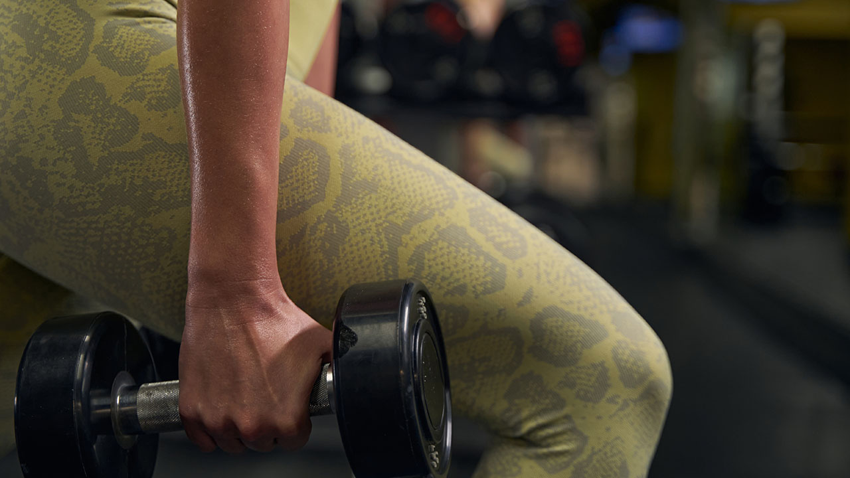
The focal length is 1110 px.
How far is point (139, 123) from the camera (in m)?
0.739
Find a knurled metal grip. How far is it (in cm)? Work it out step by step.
Position in the image: (167, 405)
Edge pixels: (119, 411), (330, 394)
Apparent span = √((330 − 119)² + (411 − 394)²) = 212 px
True span ≈ 13.7 cm
Depth = focal length × true span ÷ apparent span = 1110 × 13.7 ÷ 212 = 71.7 cm
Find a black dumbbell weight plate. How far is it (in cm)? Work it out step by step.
Position in the image: (76, 399)
Edge pixels: (72, 477), (85, 315)
Apparent span = √((85 − 72)² + (477 − 315)²) = 163 px
True span ≈ 10.4 cm
Depth = focal length × true span ÷ apparent span = 1110 × 10.4 ÷ 163 = 70.8 cm
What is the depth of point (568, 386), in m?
0.758
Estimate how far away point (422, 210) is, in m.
0.755
